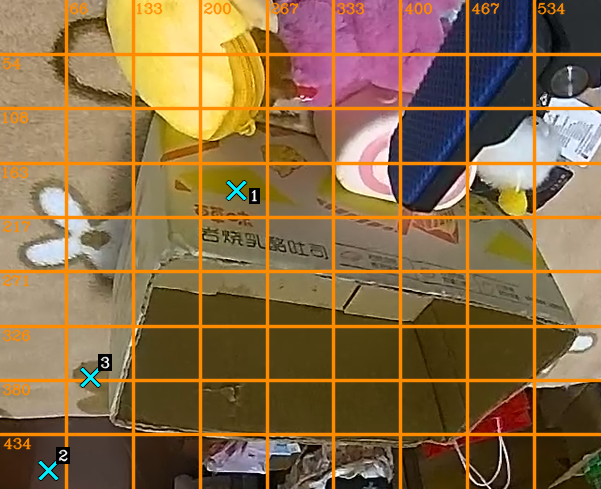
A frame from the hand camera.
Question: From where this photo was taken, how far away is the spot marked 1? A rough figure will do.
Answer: I'd say 259 millimetres.

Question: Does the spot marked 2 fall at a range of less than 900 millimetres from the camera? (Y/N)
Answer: N

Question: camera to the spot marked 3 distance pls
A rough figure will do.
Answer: Approximately 442 millimetres.

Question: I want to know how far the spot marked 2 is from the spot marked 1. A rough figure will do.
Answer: I get 1639 millimetres.

